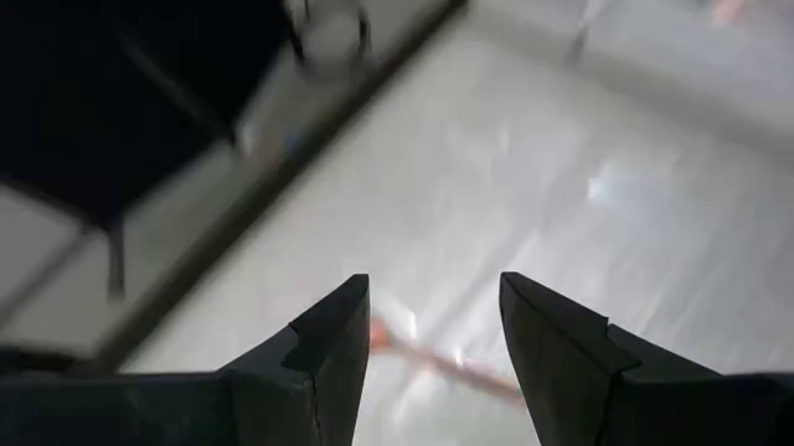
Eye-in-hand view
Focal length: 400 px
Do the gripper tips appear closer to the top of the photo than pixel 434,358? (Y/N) Y.
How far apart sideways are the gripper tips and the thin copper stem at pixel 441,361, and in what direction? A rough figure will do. From here, 2 cm to the right.
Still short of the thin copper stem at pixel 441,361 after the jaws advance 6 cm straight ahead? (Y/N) Y
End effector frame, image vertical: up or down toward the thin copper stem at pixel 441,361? Shift down.
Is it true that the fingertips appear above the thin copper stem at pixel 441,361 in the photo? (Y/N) Y.
